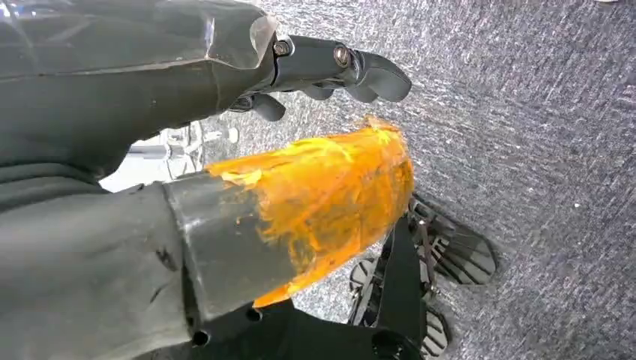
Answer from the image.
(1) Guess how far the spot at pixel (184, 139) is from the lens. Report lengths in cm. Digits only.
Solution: 119.2
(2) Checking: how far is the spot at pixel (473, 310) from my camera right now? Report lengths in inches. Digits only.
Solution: 23.4
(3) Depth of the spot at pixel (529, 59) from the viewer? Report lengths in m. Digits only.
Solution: 0.520
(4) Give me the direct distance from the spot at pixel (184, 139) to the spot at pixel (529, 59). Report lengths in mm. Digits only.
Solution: 1087
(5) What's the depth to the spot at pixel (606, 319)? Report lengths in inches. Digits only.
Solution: 18.5
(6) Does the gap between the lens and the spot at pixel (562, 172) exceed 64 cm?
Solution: no
